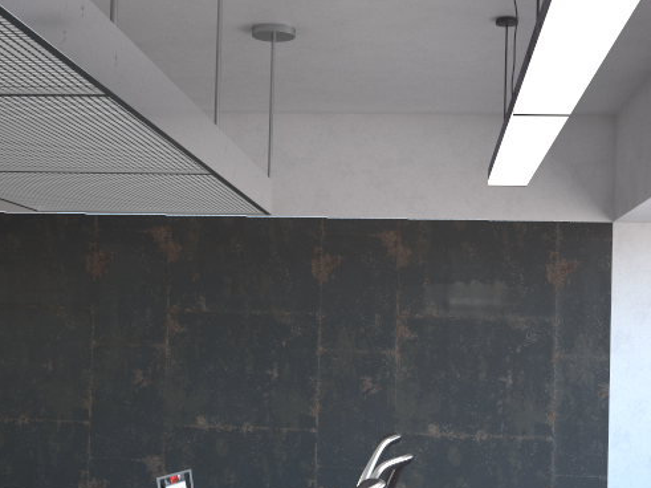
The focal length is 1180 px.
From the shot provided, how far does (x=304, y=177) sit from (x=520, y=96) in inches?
205

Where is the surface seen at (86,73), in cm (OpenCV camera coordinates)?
(-63, -45, 313)

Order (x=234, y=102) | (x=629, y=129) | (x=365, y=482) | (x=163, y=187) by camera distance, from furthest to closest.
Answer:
(x=234, y=102)
(x=629, y=129)
(x=163, y=187)
(x=365, y=482)

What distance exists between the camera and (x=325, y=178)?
30.1ft

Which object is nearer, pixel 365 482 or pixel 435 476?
pixel 365 482

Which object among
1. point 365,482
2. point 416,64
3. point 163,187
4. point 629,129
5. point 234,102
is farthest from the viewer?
point 234,102

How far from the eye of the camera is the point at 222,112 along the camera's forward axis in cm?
926

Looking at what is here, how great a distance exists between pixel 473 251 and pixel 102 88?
5999 millimetres

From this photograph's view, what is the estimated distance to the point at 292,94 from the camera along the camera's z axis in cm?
853

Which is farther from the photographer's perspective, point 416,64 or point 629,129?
point 629,129

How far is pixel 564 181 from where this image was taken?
9002 mm

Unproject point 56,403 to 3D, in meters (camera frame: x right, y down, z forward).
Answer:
(-2.13, 1.26, 9.22)

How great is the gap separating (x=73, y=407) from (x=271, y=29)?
3.97 meters

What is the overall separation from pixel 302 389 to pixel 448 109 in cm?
240

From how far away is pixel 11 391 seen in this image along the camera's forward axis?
30.4ft

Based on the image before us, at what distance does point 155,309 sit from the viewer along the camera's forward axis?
921 centimetres

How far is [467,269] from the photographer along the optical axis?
9.02 metres

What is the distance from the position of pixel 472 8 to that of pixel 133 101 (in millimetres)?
3069

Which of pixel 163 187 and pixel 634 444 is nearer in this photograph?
pixel 163 187

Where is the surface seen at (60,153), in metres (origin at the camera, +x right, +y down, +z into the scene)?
(-1.05, -0.36, 4.67)

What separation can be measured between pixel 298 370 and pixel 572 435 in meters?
2.13

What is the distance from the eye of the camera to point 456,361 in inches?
353

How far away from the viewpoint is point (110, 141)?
14.3ft
